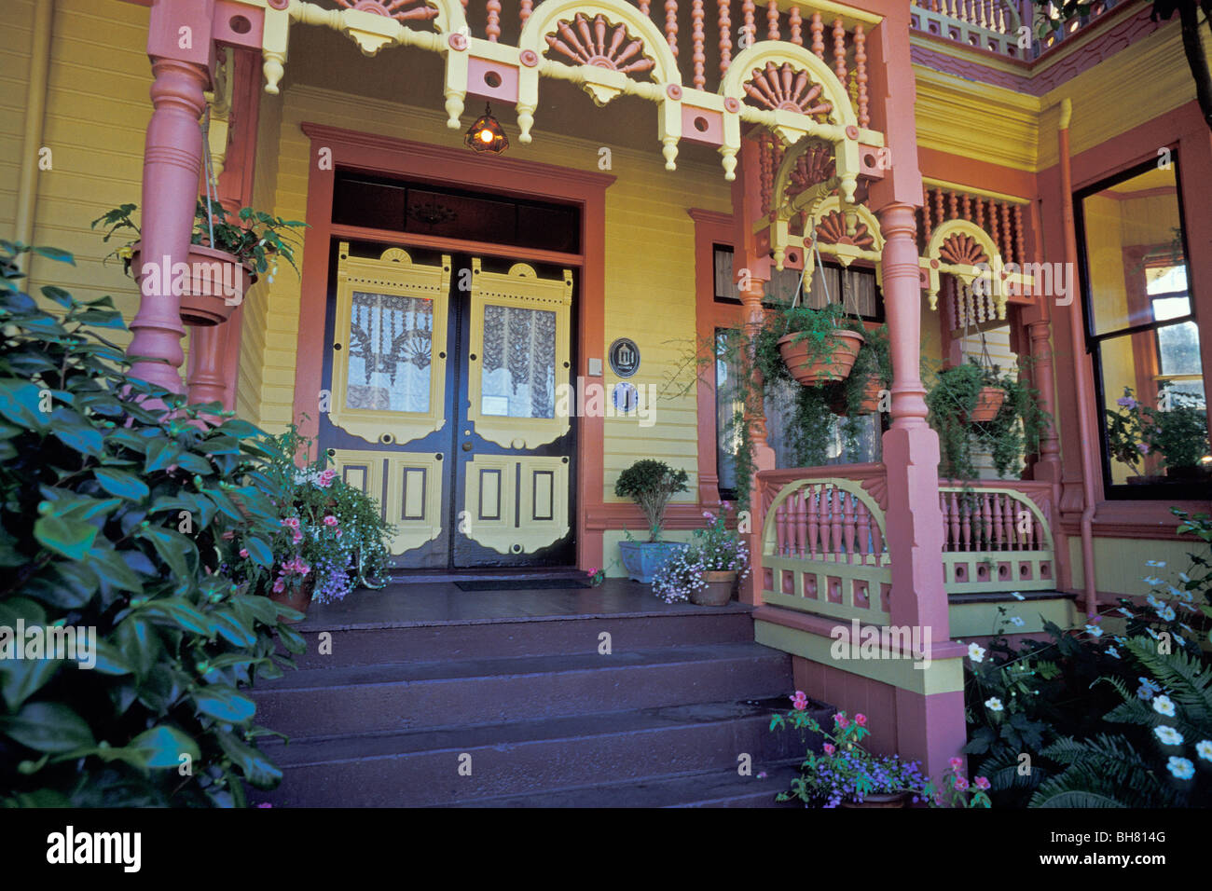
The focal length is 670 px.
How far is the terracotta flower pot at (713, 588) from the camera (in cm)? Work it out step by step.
Endpoints: (691, 592), (733, 592)
Physical span ≈ 22.5 cm
Span in pixels = 733 - 691 = 42 px
Depth = focal length * physical span / span in pixels = 670 * 22.5 / 42 = 358.9 cm
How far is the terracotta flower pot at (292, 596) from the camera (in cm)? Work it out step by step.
Endpoints: (269, 596), (311, 596)
Physical span ≈ 20.3 cm
Span in pixels = 311 - 269 = 42 px
Depth = focal length * physical span / span in pixels = 670 * 20.3 / 42 = 323.8 cm
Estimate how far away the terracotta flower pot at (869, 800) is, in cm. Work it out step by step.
Endpoints: (838, 806), (908, 799)
Physical span ≈ 24.8 cm
Span in pixels = sqrt((908 - 838)^2 + (806 - 799)^2) = 70 px
Depth = focal length * physical span / span in pixels = 670 * 24.8 / 70 = 237.4 cm
